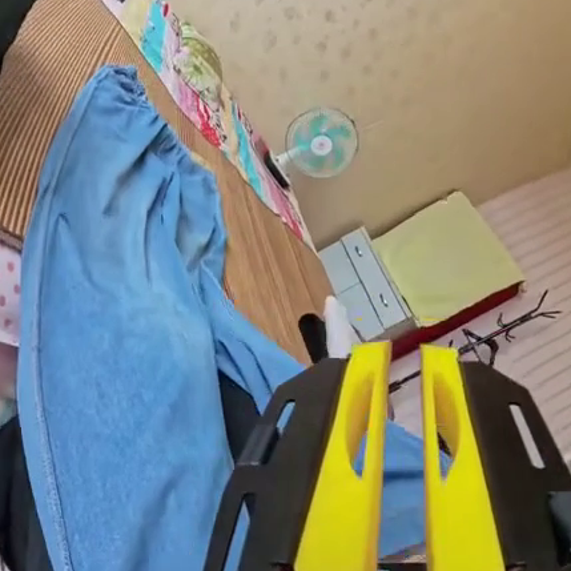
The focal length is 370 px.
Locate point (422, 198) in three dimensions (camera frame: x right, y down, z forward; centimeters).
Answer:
(115.4, -79.1, 312.0)

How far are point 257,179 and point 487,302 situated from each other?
2.110 m

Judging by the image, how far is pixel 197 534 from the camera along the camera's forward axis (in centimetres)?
26.5

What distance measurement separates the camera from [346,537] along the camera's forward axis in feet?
0.198

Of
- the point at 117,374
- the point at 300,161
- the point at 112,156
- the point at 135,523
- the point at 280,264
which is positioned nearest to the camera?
the point at 135,523

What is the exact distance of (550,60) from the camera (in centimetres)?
205.1

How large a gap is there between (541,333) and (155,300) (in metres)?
3.110

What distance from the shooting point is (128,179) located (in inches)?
24.88

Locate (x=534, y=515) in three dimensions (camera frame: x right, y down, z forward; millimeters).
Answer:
(46, 45, 52)

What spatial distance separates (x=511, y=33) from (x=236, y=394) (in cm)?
274.5

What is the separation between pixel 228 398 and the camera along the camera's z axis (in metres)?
0.440

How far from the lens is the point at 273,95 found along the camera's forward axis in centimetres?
211.8

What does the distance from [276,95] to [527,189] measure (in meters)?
2.587

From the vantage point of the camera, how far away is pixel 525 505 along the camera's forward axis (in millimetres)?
55

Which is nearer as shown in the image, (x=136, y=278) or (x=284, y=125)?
(x=136, y=278)

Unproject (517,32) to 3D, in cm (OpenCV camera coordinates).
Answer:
(133.2, -177.9, 189.0)

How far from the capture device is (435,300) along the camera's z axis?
2.834m

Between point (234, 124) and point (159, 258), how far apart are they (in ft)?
5.001

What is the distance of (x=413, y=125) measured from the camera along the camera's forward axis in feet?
8.133

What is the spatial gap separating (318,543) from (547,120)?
357.7 centimetres

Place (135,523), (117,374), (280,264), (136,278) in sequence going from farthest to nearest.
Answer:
(280,264)
(136,278)
(117,374)
(135,523)

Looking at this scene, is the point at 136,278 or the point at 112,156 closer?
the point at 136,278

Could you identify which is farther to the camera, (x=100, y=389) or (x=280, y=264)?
(x=280, y=264)
